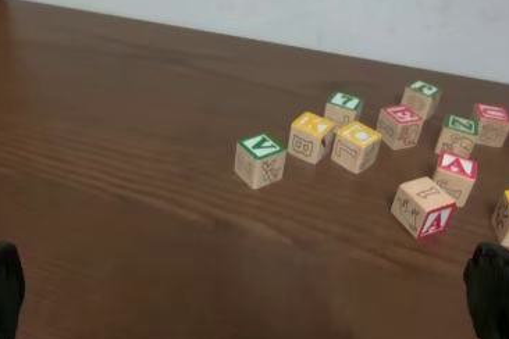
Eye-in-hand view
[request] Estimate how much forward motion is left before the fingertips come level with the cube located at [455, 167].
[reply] 23.2 cm
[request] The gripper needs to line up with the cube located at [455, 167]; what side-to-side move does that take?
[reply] Right by 17.1 cm
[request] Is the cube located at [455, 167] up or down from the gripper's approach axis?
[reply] Down
